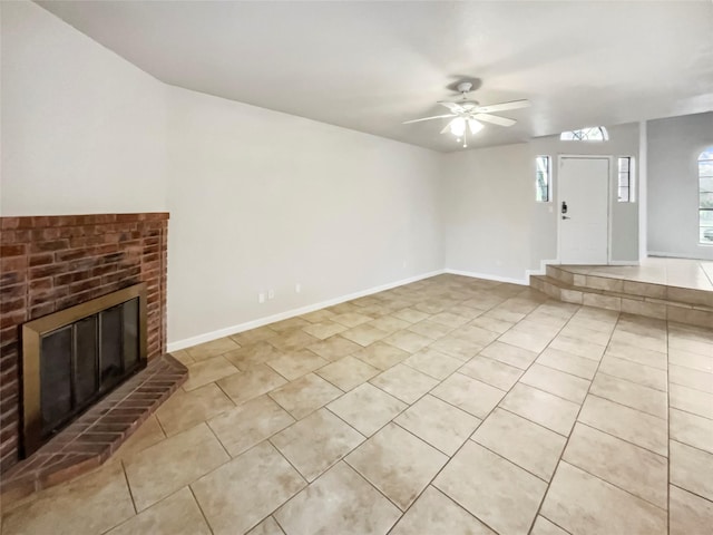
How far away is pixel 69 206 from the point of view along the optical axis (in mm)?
2135

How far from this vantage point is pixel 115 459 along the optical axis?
183 cm

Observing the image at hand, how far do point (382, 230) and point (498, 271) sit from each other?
8.76 ft

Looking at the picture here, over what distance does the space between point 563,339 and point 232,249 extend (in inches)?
156

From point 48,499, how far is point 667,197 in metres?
10.7

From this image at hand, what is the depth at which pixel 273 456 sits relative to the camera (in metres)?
1.87

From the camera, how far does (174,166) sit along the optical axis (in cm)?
312

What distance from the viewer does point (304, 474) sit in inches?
68.7

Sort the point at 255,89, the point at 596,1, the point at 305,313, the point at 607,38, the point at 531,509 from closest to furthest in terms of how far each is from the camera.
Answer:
the point at 531,509
the point at 596,1
the point at 607,38
the point at 255,89
the point at 305,313

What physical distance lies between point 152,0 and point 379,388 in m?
3.06

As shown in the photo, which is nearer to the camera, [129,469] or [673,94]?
[129,469]

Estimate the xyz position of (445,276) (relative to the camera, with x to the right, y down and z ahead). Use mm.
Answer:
(1920, 205, 6746)

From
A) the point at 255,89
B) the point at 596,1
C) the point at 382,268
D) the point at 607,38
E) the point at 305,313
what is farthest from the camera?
the point at 382,268

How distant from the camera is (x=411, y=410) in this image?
7.57 ft

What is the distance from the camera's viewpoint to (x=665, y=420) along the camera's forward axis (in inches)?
86.1

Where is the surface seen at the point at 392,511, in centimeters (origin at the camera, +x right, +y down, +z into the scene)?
(18, 119, 152)

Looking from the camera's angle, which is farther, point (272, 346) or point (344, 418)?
point (272, 346)

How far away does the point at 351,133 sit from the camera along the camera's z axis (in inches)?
192

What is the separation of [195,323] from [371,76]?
3103mm

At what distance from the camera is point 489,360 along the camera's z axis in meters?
3.06

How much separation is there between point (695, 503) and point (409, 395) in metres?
1.60

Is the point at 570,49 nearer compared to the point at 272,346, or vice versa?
the point at 570,49

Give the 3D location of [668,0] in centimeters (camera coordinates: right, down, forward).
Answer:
(190, -163, 190)
